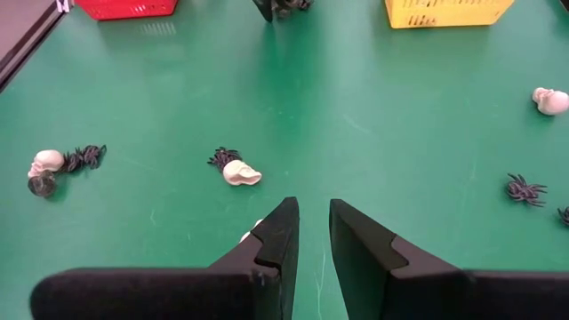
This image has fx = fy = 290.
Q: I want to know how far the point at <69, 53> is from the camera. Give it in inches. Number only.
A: 16.1
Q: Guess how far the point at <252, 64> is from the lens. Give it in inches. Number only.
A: 14.4
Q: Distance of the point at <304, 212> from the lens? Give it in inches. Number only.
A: 9.9
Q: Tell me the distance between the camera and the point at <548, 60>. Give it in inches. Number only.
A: 12.9
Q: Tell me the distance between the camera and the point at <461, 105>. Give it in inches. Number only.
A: 11.9
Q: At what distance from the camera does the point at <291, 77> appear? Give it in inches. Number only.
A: 13.6
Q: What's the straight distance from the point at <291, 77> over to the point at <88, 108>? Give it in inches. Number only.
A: 9.8
